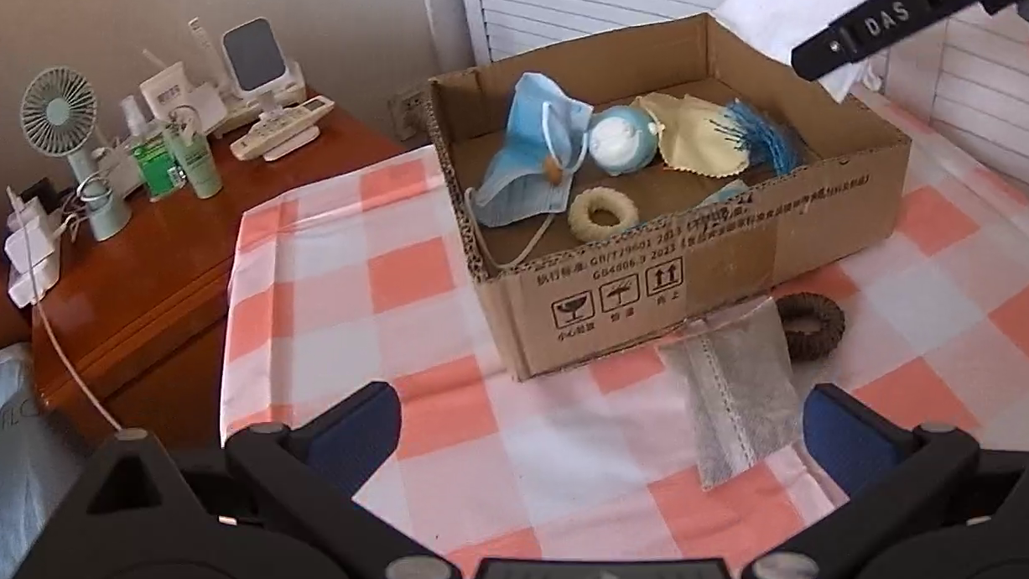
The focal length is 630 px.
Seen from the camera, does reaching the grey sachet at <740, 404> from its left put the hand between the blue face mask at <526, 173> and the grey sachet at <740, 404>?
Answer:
yes
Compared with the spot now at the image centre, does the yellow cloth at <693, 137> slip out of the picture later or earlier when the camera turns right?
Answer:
later
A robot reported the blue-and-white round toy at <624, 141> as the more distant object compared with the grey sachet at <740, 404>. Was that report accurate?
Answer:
yes
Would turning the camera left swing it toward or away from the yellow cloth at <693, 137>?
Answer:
away from
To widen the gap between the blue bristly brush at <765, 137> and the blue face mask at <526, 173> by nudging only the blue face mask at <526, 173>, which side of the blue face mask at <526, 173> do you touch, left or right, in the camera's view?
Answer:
right
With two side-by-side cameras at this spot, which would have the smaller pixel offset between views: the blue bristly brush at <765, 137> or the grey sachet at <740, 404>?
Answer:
the blue bristly brush
